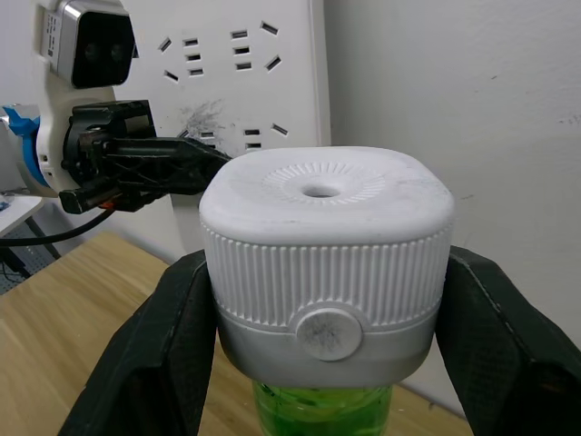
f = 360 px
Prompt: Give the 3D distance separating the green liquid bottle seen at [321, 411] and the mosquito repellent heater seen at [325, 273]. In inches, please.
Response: 1.6 in

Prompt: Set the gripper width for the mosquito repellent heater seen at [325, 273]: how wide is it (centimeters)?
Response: 5.0 cm

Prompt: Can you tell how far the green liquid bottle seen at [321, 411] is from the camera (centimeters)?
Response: 8.5 cm

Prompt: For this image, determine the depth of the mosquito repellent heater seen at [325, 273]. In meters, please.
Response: 0.066 m

